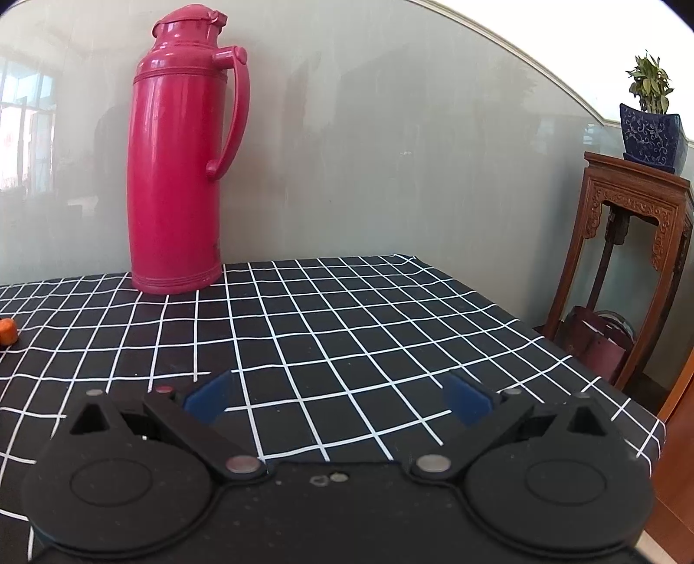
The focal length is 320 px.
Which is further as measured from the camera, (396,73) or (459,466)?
(396,73)

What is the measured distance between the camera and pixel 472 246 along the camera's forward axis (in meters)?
0.695

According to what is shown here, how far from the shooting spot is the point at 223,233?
481 mm

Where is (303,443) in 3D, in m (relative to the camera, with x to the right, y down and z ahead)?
(-0.024, 0.095, 0.192)

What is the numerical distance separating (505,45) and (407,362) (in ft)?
2.518

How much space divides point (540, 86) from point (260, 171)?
2.506 ft

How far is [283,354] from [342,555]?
25.2 centimetres

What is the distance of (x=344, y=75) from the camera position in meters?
0.450

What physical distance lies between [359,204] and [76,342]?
479mm

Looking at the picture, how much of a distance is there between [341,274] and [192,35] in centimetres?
40.0

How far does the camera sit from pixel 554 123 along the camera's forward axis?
2.187 feet

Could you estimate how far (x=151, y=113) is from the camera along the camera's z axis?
28.6 centimetres

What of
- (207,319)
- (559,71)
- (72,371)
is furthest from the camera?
(559,71)

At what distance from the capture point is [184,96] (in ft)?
0.945

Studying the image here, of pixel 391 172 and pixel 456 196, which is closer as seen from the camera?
pixel 391 172

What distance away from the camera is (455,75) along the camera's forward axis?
51.5cm

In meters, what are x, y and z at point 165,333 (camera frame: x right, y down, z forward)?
(-0.174, 0.038, 0.286)

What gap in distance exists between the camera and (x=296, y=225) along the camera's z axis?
1.721 feet

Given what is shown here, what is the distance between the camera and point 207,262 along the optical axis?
0.390 meters

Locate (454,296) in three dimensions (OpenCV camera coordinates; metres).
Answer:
(0.161, 0.002, 0.439)

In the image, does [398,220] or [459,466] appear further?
[398,220]

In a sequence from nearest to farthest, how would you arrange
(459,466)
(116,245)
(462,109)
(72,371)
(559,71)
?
1. (459,466)
2. (72,371)
3. (116,245)
4. (462,109)
5. (559,71)

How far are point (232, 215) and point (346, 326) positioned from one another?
10.74 inches
